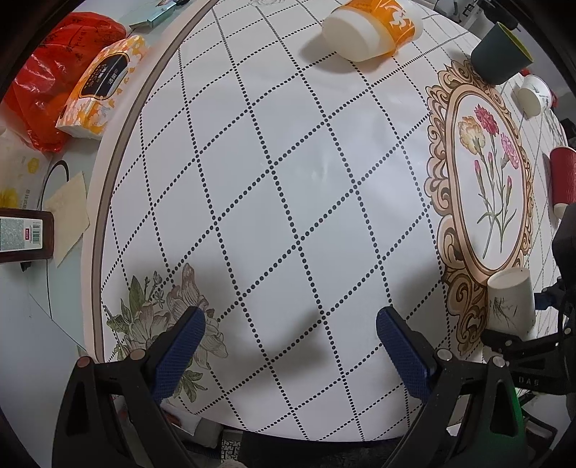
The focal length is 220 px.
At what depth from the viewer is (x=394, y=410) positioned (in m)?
0.165

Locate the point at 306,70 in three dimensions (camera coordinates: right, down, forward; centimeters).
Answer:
(1.6, -16.5, 16.1)

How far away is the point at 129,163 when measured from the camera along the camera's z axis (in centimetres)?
16.9

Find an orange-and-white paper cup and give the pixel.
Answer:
[372, 28]

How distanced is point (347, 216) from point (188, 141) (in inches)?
5.99

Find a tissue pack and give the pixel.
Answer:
(100, 88)

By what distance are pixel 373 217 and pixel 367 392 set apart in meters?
0.162

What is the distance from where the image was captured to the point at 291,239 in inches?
6.53

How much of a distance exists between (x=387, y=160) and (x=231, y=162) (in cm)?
12.9

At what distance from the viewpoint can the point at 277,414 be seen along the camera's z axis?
0.553 feet

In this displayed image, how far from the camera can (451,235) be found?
16.1 centimetres

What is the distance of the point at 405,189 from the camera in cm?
16.2

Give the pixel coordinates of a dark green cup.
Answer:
(500,54)

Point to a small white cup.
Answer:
(534, 95)

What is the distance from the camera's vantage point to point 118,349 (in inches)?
6.85

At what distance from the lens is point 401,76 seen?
0.519 ft

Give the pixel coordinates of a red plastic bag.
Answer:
(47, 75)

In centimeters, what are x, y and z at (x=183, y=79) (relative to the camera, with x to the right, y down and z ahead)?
(-11.3, -17.6, 16.5)

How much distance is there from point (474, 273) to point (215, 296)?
24.3 cm
